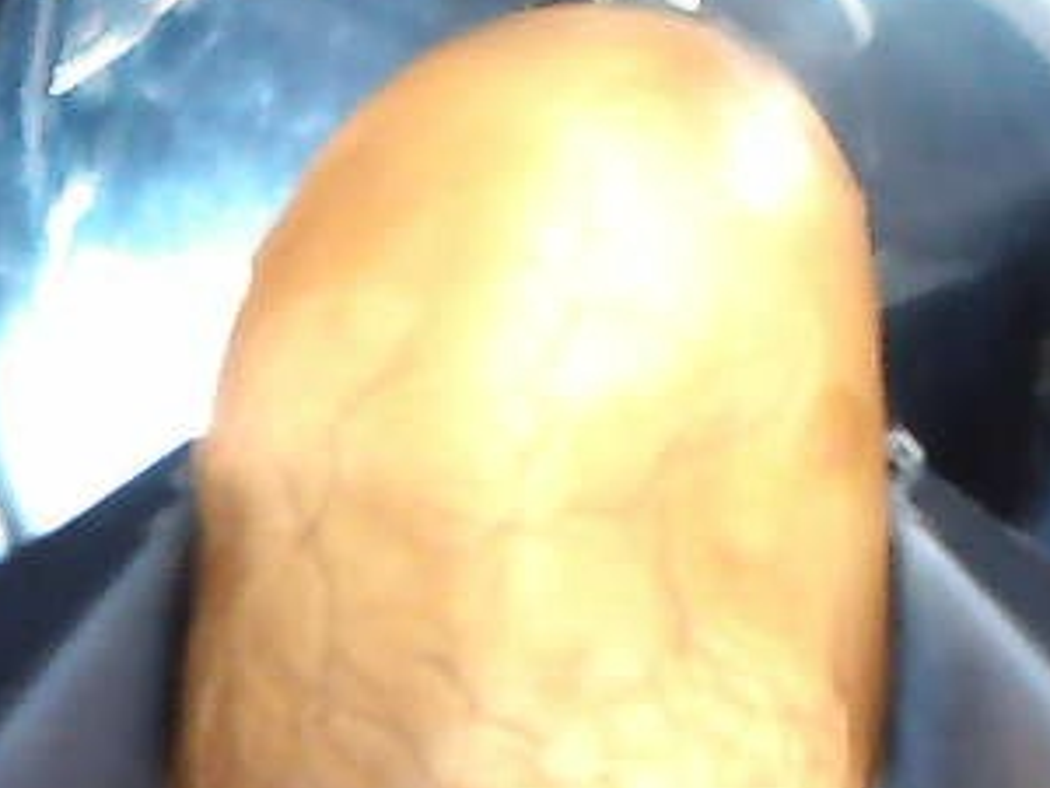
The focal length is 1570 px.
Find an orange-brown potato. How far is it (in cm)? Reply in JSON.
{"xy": [544, 611], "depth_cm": 10.1}
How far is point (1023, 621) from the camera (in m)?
0.103
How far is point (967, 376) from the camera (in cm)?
20.5
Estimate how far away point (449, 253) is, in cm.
11.0
